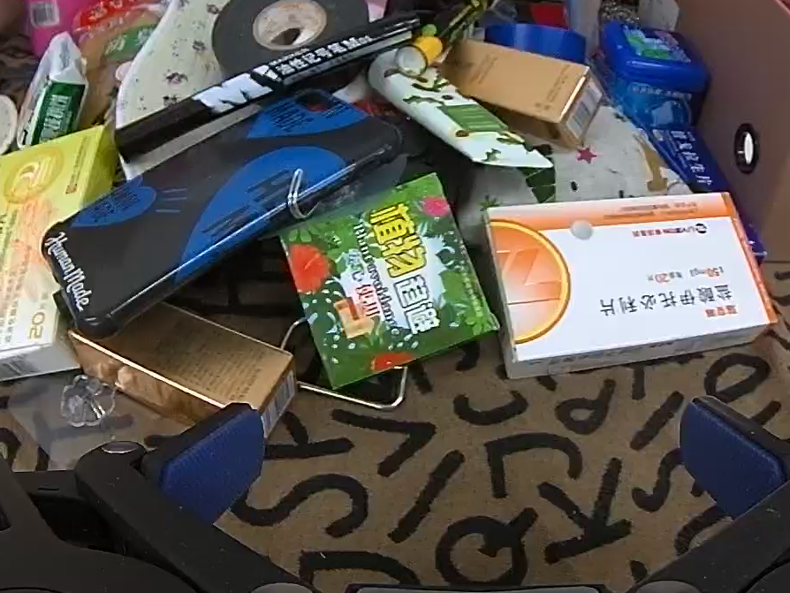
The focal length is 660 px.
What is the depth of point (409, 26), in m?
0.300
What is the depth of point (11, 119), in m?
0.309
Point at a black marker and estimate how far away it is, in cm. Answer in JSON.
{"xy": [263, 87], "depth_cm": 26.6}
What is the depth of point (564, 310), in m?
0.246
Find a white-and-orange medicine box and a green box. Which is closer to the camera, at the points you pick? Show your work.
White-and-orange medicine box: pixel (626, 282), depth ≈ 25.5 cm
Green box: pixel (391, 282), depth ≈ 22.6 cm
Comparison: 22.6 < 25.5
Answer: green box
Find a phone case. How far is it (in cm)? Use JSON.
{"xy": [219, 216], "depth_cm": 21.8}
